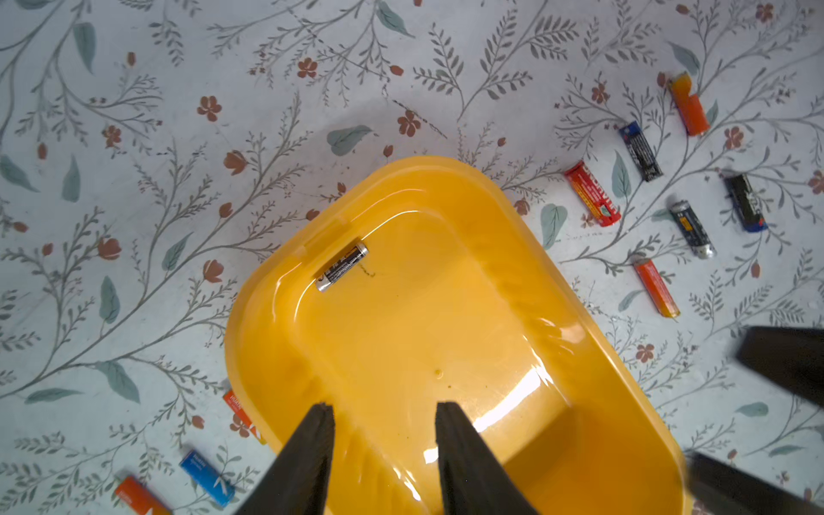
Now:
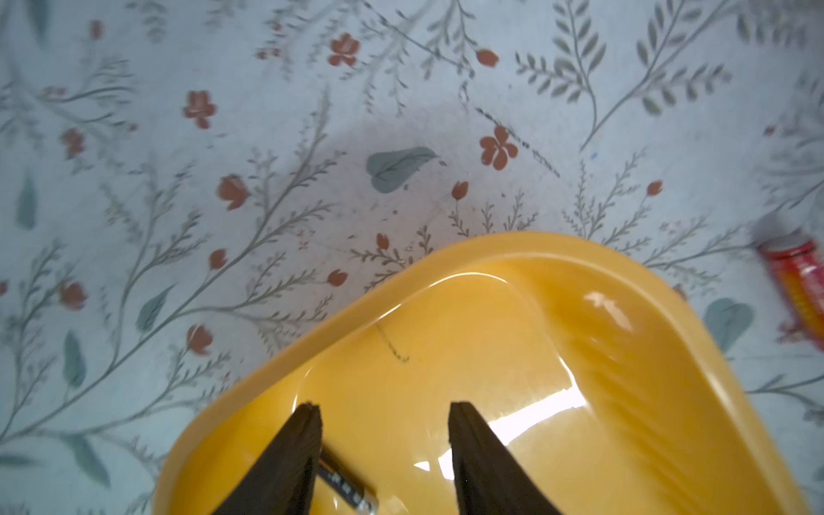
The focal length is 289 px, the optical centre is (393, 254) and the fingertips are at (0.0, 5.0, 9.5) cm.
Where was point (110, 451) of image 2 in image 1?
[139, 371]
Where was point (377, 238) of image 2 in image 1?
[338, 186]
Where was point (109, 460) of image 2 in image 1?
[139, 379]
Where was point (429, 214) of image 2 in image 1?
[370, 167]
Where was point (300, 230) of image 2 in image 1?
[285, 184]
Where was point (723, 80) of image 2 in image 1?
[528, 79]
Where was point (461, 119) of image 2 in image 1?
[385, 107]
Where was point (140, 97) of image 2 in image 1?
[165, 102]
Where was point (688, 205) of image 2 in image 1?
[521, 150]
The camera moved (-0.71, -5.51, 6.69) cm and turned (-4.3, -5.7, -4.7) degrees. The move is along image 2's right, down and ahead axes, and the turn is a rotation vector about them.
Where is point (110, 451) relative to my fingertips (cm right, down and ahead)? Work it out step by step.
In image 1: (139, 371)
Lens distortion: small
Corrected for the turn = (139, 371) rotated by (4.3, 5.7, 4.7) degrees = (184, 321)
Shift in y = 321 - 451 = -130 px
Pixels from centre = 321 - 254 = 67 px
Depth = (focal length * move down - pixels from centre * move ahead) / shift = (289 * (-5.51) - 67 * 6.69) / (-130) = (-1592.39 - 448.23) / (-130) = -2040.62 / (-130) = 15.7 cm
Right of the camera ≈ -15.4 cm
Down from the camera ≈ 10.1 cm
Offset = (right, down, depth) - fingertips = (-15.4, 10.1, 15.7) - (0.0, 5.0, 9.5) = (-15.4, 5.1, 6.2) cm
Between the fingers? no
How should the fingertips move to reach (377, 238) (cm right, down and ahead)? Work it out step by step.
In image 1: (338, 186)
Lens distortion: small
Corrected for the turn = (338, 186) rotated by (4.3, 5.7, 4.7) degrees = (373, 161)
Shift in y = 161 - 238 = -77 px
Pixels from centre = 161 - 254 = -93 px
Depth = (focal length * move down - pixels from centre * move ahead) / shift = (289 * (-5.51) - (-93) * 6.69) / (-77) = (-1592.39 - (-622.17)) / (-77) = -970.22 / (-77) = 12.6 cm
Right of the camera = (x - centre x) * depth / focal length = (377 - 393) * 12.6 / 289 = -0.7 cm
Down from the camera = (y - centre y) * depth / focal length = (238 - 254) * 12.6 / 289 = -0.7 cm
Offset = (right, down, depth) - fingertips = (-0.7, -0.7, 12.6) - (0.0, 5.0, 9.5) = (-0.7, -5.7, 3.1) cm
Between the fingers? no
